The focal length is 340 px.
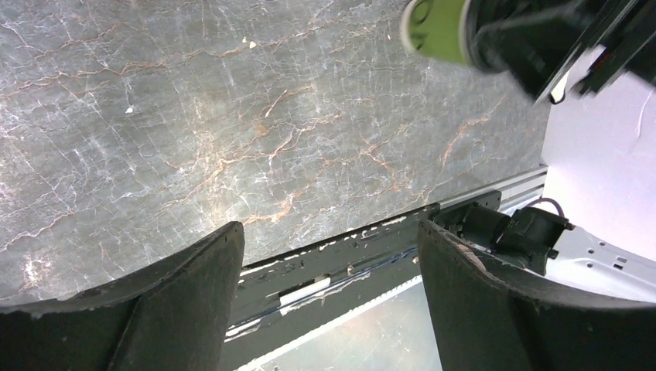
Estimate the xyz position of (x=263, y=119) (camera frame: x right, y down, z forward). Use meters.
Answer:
(-0.064, -0.062, 0.308)

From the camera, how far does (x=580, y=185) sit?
69.5 centimetres

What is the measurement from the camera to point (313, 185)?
0.36 m

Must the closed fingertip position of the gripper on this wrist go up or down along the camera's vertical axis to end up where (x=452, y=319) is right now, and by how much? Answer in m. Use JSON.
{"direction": "down", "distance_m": 0.024}

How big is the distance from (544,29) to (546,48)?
13 mm

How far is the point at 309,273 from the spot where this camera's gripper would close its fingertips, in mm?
262

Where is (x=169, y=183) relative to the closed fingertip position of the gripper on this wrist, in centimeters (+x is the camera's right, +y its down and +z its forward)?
(-13.3, -2.1, 12.6)

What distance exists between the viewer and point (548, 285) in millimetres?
79

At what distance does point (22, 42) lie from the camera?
0.20 meters

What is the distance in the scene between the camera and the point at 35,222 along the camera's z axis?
0.752ft

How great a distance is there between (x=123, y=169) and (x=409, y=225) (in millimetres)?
364

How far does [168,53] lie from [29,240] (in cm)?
16.4

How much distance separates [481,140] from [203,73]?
1.447 ft

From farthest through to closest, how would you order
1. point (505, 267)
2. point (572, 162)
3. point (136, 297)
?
point (572, 162) → point (505, 267) → point (136, 297)

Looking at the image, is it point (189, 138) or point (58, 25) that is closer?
point (58, 25)

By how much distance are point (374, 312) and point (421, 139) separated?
0.26 m

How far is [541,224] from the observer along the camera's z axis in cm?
46.1

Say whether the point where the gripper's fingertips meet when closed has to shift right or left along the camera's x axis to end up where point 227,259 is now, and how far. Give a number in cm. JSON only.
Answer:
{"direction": "left", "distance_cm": 3.7}

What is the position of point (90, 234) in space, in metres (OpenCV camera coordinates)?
(-0.184, 0.036, 0.251)

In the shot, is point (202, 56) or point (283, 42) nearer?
point (202, 56)

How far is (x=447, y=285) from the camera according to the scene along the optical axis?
0.11 meters

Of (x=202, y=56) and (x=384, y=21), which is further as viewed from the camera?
(x=384, y=21)

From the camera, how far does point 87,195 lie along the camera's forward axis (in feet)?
0.80

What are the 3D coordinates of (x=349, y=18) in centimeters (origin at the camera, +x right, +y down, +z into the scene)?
(1.6, -16.9, 33.3)

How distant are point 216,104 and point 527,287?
26.6cm

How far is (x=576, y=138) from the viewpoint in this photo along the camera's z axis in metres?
0.68

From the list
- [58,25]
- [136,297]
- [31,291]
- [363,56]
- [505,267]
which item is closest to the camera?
[136,297]
